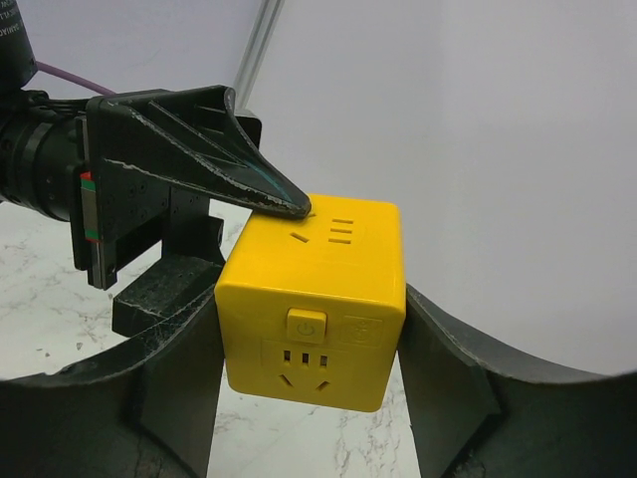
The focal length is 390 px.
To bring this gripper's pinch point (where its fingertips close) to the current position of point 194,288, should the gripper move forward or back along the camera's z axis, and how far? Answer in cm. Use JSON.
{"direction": "forward", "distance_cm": 4.1}

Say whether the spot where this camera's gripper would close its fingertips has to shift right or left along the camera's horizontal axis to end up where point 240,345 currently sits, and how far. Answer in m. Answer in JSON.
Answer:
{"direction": "left", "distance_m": 0.024}

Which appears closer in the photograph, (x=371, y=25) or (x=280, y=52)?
(x=371, y=25)

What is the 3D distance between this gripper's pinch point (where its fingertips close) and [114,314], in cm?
9.5

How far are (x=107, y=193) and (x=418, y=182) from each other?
1.910 ft

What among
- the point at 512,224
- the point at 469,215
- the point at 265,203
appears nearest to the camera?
the point at 265,203

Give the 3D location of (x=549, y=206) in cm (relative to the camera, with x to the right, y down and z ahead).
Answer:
(33.1, -4.7, 54.9)

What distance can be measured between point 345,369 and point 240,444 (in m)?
0.423

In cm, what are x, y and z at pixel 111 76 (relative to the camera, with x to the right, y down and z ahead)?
(-36.3, -29.0, 68.3)

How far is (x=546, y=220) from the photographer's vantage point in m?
0.555

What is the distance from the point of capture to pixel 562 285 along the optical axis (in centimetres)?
55.9

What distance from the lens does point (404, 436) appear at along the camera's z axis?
1.959 ft

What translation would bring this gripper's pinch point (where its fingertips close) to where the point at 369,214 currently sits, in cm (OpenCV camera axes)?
(2.2, -3.0, 0.1)

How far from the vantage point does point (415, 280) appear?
0.713m

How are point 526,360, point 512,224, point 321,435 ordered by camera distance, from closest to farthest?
point 526,360
point 321,435
point 512,224

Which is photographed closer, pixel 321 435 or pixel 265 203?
pixel 265 203

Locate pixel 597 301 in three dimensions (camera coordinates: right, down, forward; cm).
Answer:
(39.0, 8.5, 53.5)

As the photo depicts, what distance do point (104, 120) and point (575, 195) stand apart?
1.897 ft

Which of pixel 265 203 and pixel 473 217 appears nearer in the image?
pixel 265 203

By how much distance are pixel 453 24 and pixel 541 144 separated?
0.223m

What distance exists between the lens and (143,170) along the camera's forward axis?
0.144 m

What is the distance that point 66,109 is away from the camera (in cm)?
20.0

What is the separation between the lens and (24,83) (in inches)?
7.36

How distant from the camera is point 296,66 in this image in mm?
785

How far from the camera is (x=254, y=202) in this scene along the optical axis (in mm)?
140

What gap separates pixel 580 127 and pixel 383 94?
12.02 inches

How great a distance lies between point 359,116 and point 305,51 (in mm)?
183
